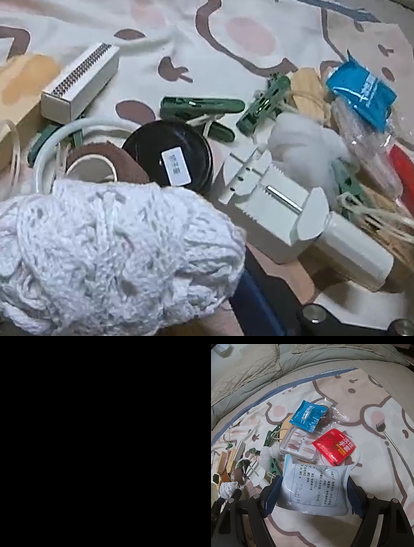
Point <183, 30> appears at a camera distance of 0.28 m.
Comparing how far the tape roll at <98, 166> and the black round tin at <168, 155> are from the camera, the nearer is the tape roll.
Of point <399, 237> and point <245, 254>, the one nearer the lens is point <245, 254>.
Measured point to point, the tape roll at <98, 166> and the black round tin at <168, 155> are 0.04 m apart.
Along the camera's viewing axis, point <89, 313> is 0.08 m out.
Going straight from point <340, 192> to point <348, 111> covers 0.09 m.
